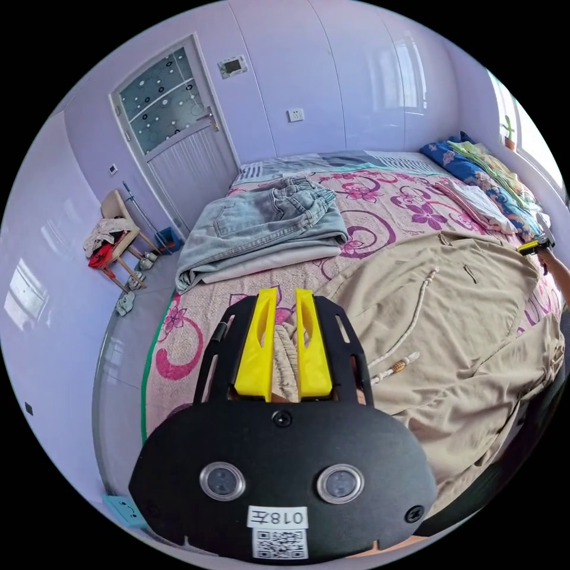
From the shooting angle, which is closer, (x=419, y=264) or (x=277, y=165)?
(x=419, y=264)

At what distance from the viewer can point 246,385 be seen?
2.46 inches

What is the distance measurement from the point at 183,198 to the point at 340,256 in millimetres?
1939

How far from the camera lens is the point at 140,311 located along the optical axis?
144.2 cm

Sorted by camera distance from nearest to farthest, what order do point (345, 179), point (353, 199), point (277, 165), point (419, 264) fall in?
point (419, 264) → point (353, 199) → point (345, 179) → point (277, 165)

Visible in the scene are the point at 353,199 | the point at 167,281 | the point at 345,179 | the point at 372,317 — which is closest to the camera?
the point at 372,317

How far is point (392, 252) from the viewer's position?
1.279ft

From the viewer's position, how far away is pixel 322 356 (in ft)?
0.244

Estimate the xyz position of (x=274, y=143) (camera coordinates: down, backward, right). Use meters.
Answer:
(-1.321, -1.171, -0.115)

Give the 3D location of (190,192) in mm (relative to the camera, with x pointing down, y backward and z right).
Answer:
(-1065, -1461, -1054)

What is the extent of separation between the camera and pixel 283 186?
47.0 centimetres

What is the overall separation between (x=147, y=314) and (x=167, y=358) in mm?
1638

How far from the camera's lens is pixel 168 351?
0.308m

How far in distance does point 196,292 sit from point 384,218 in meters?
0.639

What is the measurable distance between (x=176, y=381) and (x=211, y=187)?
1.830 meters

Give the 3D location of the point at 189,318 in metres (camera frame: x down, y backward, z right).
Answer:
(0.069, -0.359, -0.234)

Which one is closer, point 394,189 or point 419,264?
point 419,264

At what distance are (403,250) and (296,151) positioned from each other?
145.9 centimetres

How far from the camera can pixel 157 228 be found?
65.97 inches

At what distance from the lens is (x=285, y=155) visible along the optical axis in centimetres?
126.6

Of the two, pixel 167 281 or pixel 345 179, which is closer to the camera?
pixel 345 179

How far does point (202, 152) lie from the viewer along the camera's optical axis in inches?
45.22

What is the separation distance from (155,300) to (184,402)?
175.6 cm
